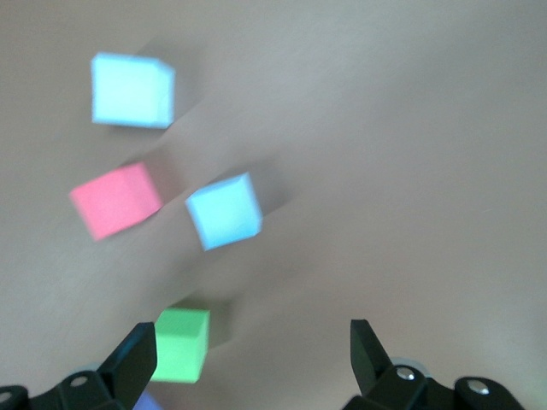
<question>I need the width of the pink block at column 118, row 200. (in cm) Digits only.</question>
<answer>5.9</answer>
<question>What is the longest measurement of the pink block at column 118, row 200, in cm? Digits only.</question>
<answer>8.6</answer>
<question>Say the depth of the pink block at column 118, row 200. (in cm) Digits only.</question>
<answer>34.9</answer>
